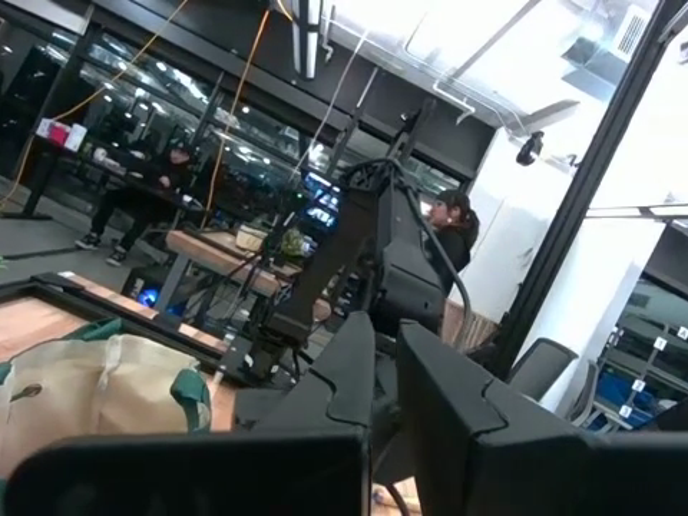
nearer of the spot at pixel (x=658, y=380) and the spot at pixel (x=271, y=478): The spot at pixel (x=271, y=478)
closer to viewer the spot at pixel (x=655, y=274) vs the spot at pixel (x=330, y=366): The spot at pixel (x=330, y=366)
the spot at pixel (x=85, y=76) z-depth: 14 ft
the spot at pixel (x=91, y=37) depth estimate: 14 ft
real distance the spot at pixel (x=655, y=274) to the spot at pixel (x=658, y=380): 3 ft
